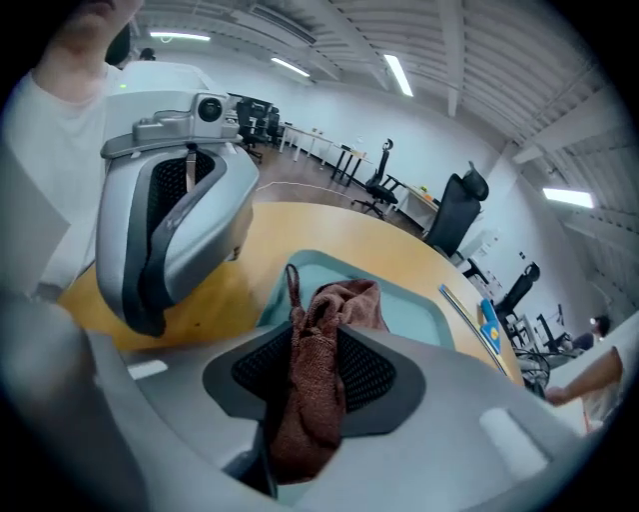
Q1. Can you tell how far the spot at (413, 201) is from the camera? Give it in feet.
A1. 10 ft

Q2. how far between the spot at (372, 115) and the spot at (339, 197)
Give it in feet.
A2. 8 ft

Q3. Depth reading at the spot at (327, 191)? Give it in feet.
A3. 9 ft

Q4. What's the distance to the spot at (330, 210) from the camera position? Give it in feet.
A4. 1 ft

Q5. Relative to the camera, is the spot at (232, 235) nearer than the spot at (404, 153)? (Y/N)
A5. Y

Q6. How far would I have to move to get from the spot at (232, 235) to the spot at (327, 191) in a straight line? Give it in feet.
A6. 9 ft

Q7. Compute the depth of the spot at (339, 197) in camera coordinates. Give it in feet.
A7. 9 ft

